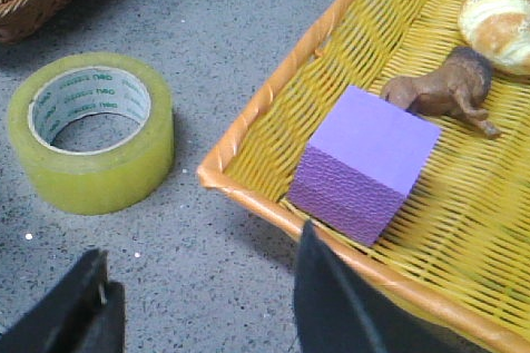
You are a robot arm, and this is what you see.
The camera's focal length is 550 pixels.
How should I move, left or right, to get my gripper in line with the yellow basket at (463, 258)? right
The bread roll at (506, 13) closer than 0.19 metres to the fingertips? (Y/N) N
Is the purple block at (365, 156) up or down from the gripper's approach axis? down
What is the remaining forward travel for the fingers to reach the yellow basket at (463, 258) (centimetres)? 19.3
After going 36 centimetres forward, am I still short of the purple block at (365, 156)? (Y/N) N
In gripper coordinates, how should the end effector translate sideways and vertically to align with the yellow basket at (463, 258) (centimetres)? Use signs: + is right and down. [16.0, 11.8]
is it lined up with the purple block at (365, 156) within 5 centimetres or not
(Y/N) N
